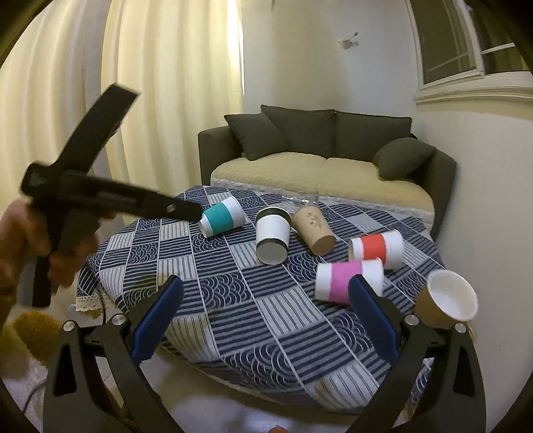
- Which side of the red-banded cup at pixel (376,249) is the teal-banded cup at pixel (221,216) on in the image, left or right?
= left
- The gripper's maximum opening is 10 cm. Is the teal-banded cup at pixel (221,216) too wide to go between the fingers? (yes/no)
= no
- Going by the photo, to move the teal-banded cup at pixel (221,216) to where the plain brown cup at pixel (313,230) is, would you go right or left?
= right
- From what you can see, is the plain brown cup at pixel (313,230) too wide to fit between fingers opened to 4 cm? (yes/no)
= yes
